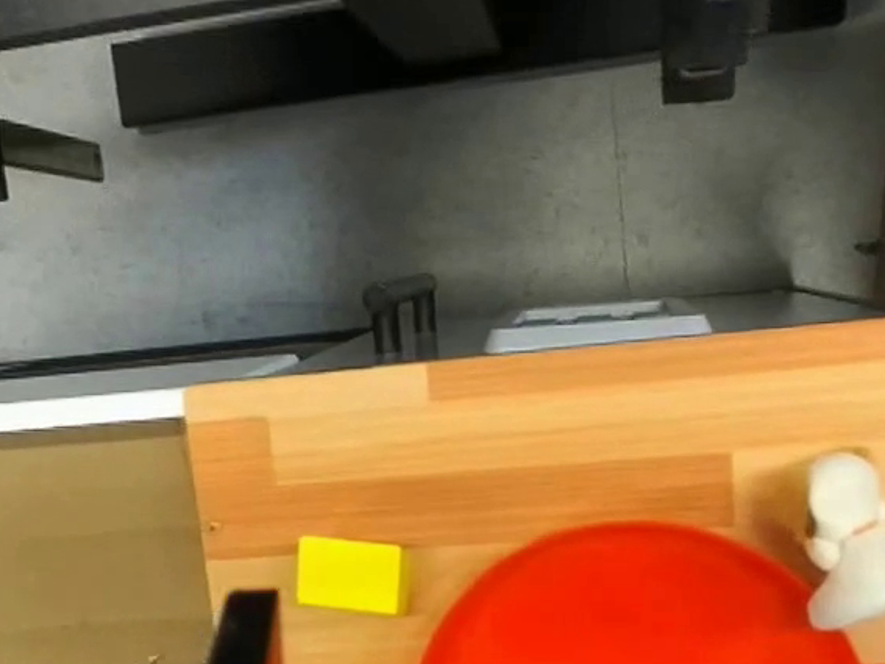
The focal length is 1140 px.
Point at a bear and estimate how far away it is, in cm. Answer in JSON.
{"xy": [863, 564], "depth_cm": 42.5}
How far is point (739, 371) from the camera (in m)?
0.450
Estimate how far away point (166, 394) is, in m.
0.503
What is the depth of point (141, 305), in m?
1.083
